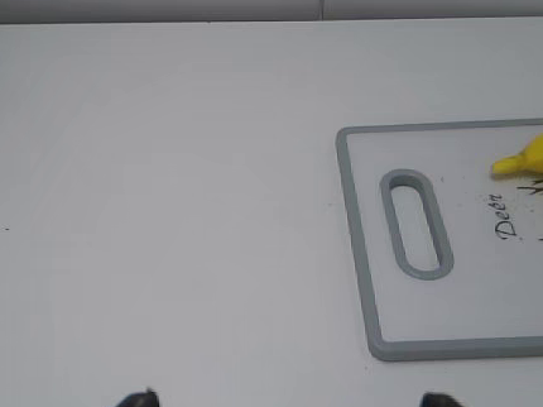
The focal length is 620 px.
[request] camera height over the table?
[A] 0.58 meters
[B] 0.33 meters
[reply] B
